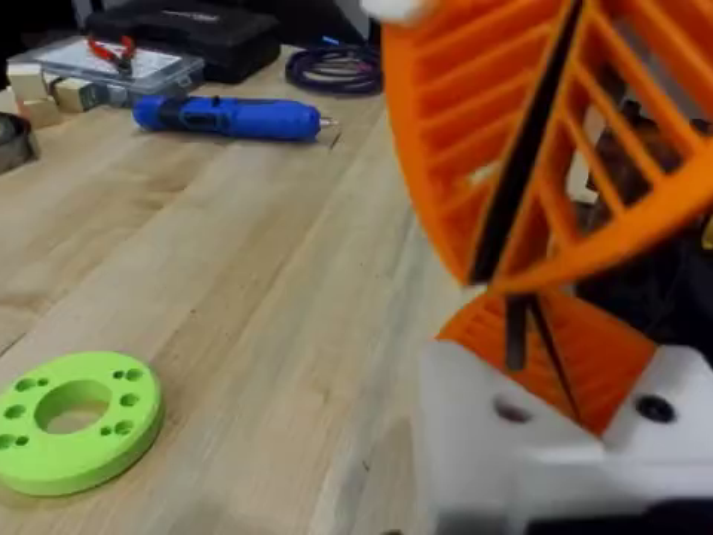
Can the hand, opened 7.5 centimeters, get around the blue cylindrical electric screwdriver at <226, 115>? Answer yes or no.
Yes
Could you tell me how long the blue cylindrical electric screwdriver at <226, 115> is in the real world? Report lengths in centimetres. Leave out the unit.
21.0
